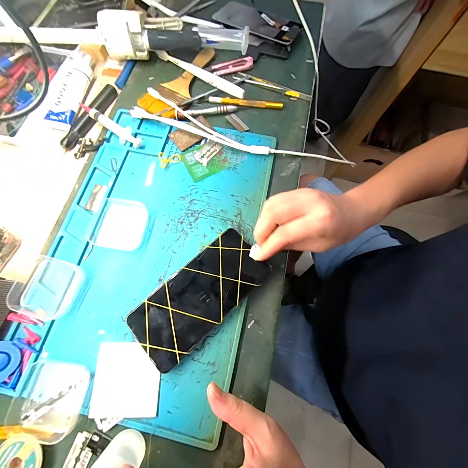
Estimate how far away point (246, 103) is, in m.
0.333
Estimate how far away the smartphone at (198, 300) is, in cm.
24.7
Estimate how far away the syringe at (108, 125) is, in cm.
31.5
